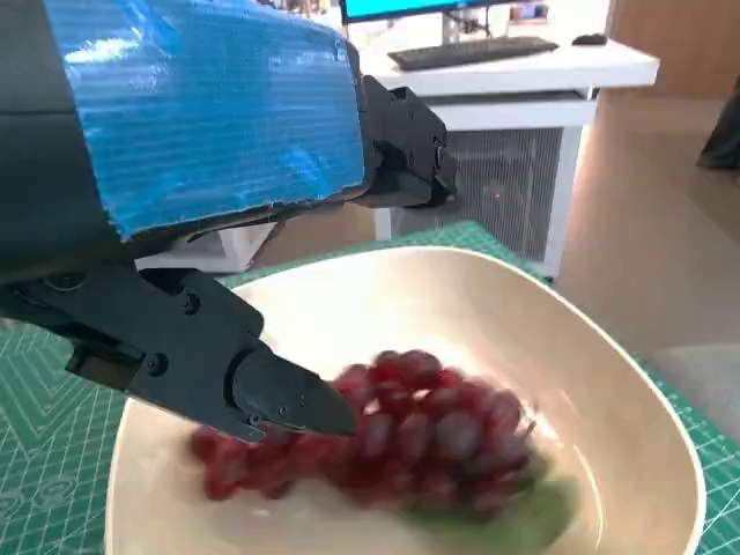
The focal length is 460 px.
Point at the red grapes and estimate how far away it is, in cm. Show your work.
Pixel: (392, 445)
Opposite edges: (364, 504), (373, 360)
Span in the image = √((373 − 364)² + (504 − 360)²) = 144 px
Physical span ≈ 6.5 cm
Depth = focal length × physical span / span in the image = 460 × 6.5 / 144 = 20.8 cm
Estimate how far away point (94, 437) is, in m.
0.262
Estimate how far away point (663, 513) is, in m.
0.164
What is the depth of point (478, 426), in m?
0.189
